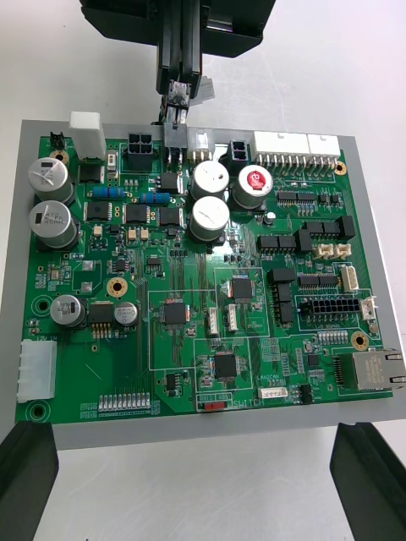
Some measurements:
Of the green circuit board at x=204, y=279 and the spot at x=35, y=106, nearest the camera position is the green circuit board at x=204, y=279.
The scene depth at the spot at x=114, y=427 is 13.9 cm.
Depth-wise, the spot at x=263, y=77 exceeds the spot at x=159, y=266 by 25.7 cm.
Of the spot at x=249, y=444 and the spot at x=288, y=265, the one with the larger depth is the spot at x=249, y=444.
The distance from the camera to the spot at x=236, y=239 is 17.1 cm.
